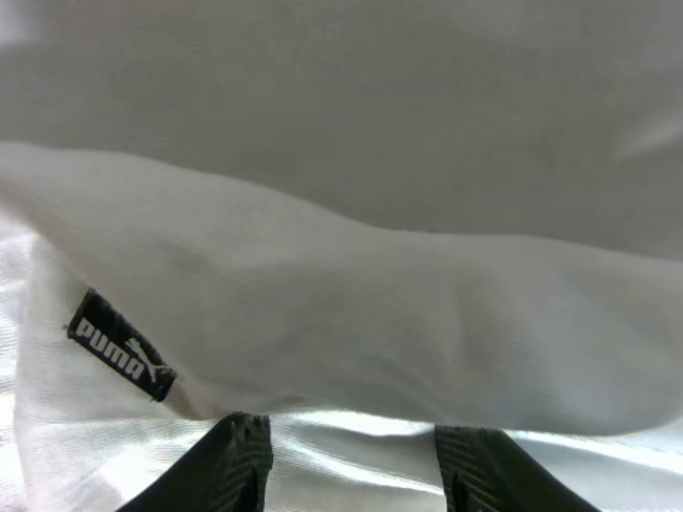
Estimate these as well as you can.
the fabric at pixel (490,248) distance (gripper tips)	4.5 centimeters
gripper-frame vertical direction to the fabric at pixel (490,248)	up
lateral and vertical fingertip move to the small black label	left 5.4 centimeters; up 1.3 centimeters
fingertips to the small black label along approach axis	1.2 centimeters
